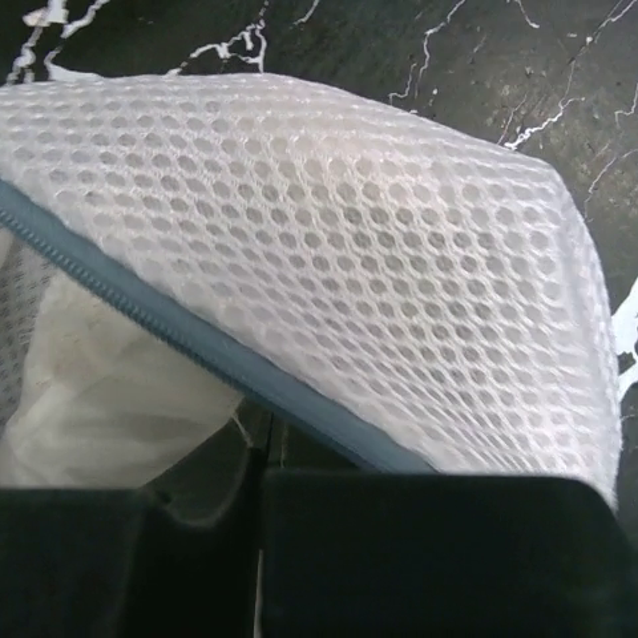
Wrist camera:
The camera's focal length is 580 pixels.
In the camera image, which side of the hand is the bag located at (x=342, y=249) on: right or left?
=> right
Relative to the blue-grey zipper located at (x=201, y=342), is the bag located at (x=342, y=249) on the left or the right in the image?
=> right
